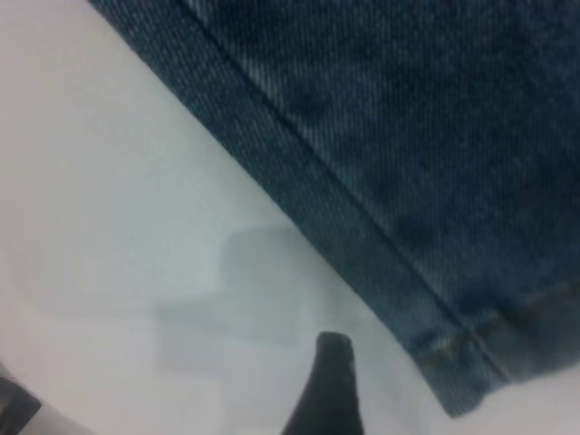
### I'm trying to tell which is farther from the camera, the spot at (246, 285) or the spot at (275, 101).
spot at (246, 285)

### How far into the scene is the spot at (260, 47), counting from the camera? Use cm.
11.2

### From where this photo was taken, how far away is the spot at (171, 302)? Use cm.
13.7

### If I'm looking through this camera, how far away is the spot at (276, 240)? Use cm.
13.2

